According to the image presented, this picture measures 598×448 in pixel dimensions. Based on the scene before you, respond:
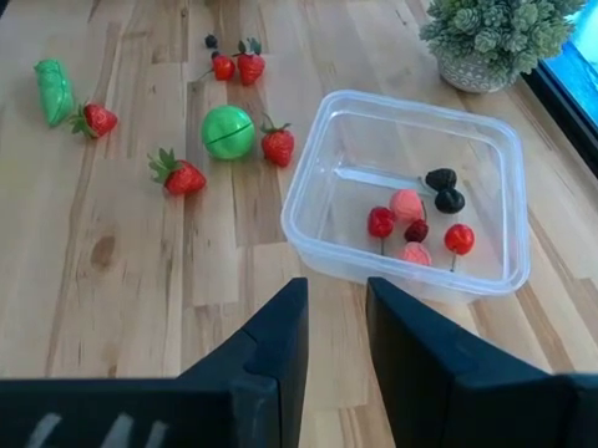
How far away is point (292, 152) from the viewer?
39.2 cm

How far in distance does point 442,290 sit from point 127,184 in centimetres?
28.8

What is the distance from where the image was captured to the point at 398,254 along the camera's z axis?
34.1 centimetres

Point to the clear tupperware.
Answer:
(309, 199)

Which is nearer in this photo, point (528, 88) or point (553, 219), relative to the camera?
point (553, 219)

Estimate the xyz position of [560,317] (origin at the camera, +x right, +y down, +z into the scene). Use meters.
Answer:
(0.206, 0.074, 0.315)

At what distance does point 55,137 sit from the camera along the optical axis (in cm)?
40.6

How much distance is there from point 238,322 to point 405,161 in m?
0.226

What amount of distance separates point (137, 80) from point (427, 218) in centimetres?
35.1

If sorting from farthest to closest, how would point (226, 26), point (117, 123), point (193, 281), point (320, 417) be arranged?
point (226, 26) > point (117, 123) > point (193, 281) > point (320, 417)

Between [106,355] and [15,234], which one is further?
[15,234]

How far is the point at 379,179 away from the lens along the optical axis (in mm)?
389

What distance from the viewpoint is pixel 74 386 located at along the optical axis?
0.036 m

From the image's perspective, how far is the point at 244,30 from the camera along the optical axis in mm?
526

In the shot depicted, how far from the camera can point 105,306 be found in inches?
12.09

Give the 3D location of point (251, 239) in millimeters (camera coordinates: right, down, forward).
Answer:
(-40, 13, 345)

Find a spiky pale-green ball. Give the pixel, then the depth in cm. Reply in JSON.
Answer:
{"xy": [496, 37], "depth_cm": 37.3}

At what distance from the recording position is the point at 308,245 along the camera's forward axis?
0.910ft

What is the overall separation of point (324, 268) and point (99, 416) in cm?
28.8
